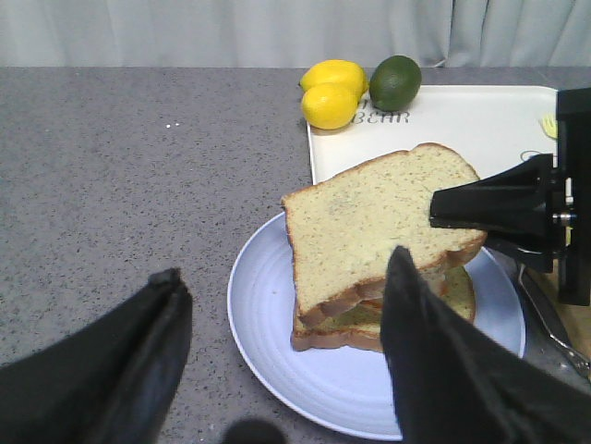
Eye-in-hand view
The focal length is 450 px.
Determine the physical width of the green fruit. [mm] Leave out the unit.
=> 66
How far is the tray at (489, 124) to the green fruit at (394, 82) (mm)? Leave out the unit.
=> 140
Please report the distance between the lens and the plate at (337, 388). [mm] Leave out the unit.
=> 319
